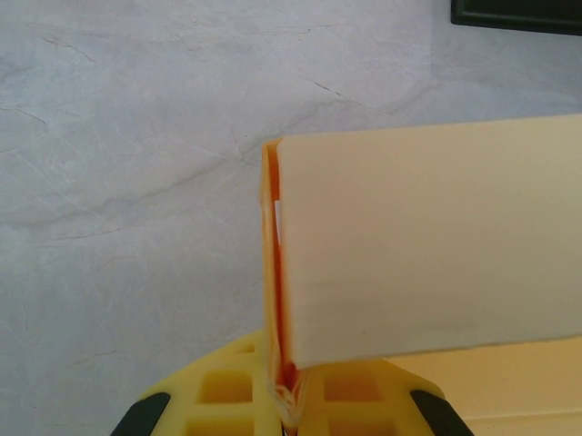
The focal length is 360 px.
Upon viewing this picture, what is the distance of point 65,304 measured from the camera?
0.502 ft

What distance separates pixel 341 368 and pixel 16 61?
28.1 centimetres

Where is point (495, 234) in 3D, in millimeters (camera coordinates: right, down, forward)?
(32, 2, 54)

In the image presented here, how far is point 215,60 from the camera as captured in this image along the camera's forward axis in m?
0.224

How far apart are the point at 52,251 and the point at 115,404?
0.078 m

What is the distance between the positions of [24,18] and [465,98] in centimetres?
30.4

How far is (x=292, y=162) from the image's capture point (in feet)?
0.199

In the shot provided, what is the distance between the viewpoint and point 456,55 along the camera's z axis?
0.716 feet

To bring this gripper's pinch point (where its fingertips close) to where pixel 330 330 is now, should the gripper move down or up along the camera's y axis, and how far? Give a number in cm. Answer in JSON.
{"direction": "up", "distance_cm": 2.0}

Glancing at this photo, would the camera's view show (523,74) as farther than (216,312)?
Yes

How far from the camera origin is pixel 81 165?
18.9cm

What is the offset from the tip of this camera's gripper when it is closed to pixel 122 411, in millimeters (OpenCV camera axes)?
(-62, 37, 40)

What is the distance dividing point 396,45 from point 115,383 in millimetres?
237

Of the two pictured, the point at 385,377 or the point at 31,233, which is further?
the point at 31,233

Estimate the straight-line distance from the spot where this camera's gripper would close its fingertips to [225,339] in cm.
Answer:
5.8

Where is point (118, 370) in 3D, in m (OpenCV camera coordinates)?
(-0.066, 0.060, 0.140)

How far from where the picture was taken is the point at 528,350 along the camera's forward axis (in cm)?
12.9

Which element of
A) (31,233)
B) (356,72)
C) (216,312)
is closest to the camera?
(216,312)

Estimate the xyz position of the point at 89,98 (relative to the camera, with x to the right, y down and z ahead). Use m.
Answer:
(-0.118, -0.073, 0.213)

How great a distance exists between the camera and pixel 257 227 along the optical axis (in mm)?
167

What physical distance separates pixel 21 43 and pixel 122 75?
86 millimetres

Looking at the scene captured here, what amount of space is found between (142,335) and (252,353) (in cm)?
8.9

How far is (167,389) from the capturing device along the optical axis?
2.48 inches

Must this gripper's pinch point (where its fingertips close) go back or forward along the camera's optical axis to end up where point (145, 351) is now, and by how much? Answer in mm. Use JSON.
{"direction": "forward", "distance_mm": 50}

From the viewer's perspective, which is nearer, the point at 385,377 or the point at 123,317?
the point at 385,377

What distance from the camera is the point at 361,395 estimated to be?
0.070 meters

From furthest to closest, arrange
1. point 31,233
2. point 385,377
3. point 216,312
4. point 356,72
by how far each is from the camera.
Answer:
1. point 356,72
2. point 31,233
3. point 216,312
4. point 385,377
